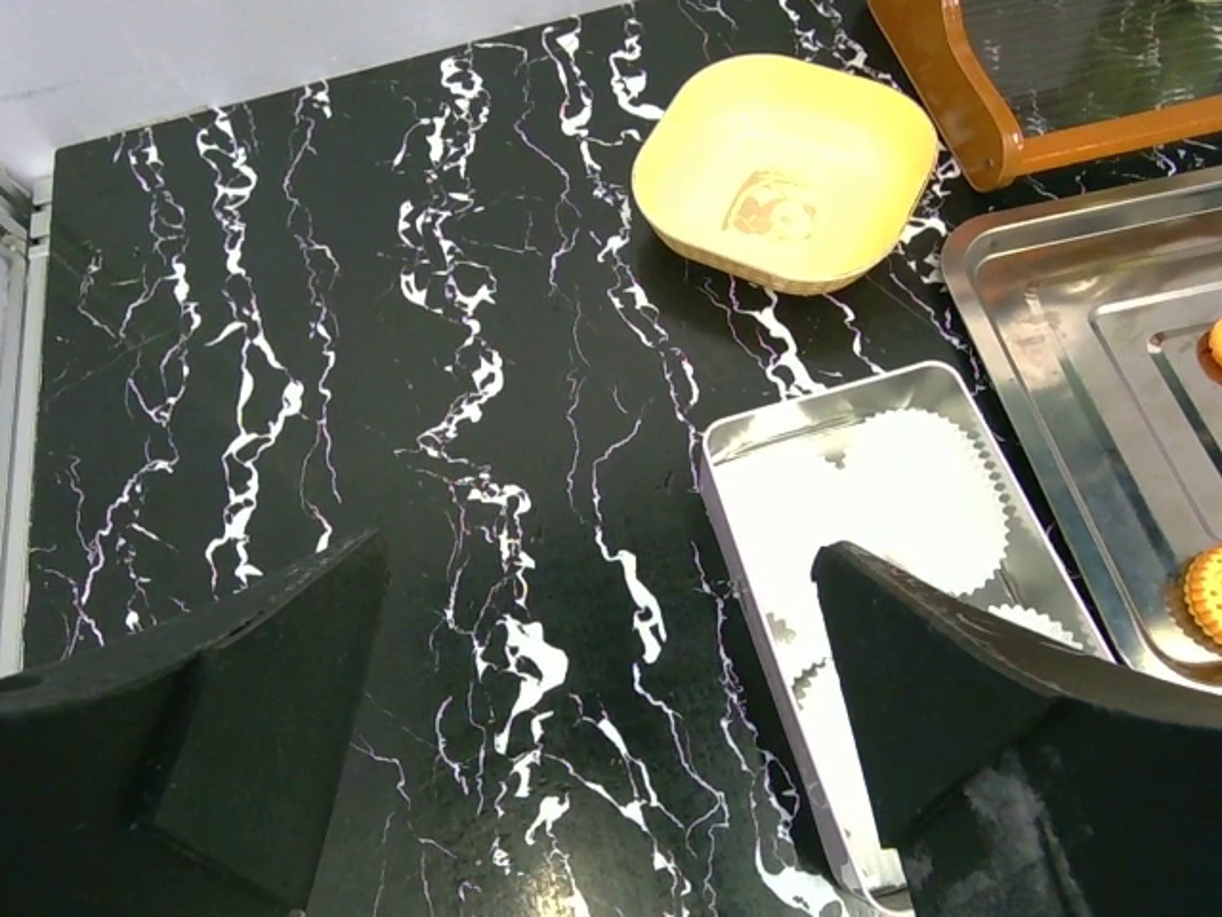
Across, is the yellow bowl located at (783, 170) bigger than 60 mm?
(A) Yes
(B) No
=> A
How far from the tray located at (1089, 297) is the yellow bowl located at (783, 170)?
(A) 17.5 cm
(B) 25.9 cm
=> A
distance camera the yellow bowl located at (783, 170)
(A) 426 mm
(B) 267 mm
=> A
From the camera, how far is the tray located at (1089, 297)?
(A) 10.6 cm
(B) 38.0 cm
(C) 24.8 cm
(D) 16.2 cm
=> B
